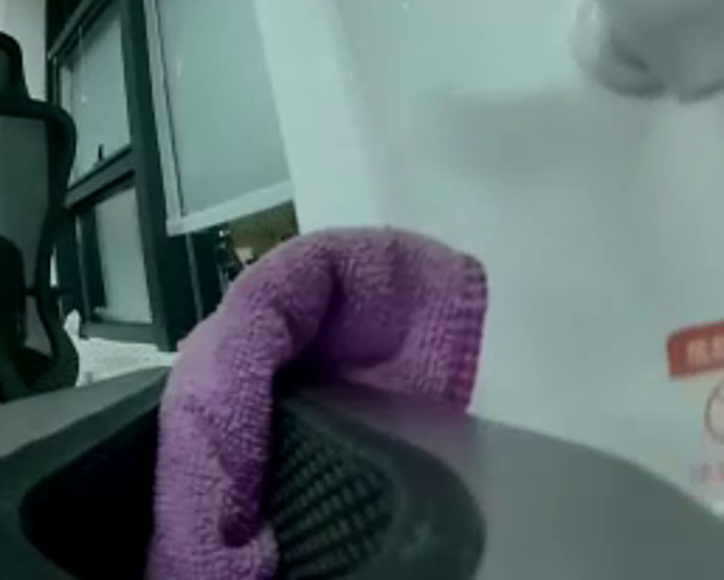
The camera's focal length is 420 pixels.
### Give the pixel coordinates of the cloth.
(215, 451)

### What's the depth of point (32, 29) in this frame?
1448 mm

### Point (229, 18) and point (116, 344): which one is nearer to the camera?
point (229, 18)

